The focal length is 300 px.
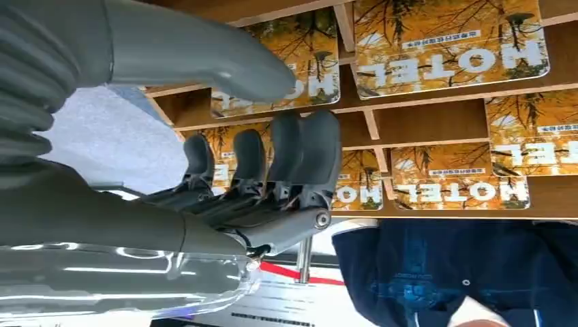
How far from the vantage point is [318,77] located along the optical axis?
11.7cm

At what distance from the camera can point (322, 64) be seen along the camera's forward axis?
4.63 inches

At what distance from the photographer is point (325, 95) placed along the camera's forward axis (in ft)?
0.375

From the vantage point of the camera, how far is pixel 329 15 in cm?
12.1
